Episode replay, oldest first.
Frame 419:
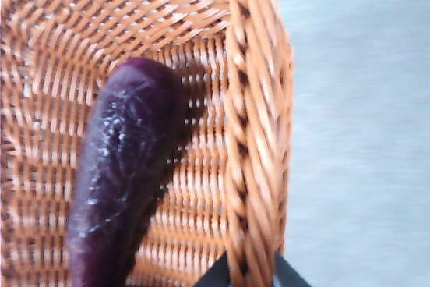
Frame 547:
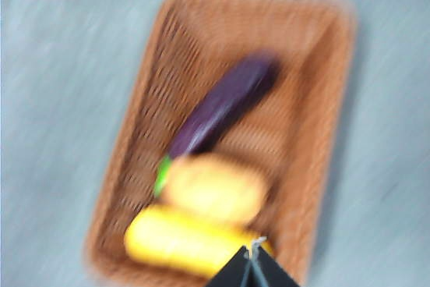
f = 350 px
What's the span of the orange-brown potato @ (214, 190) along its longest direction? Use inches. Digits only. 3.5
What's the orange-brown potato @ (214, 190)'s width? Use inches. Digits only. 2.1
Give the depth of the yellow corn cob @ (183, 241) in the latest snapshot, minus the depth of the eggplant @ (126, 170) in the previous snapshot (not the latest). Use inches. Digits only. 4.7
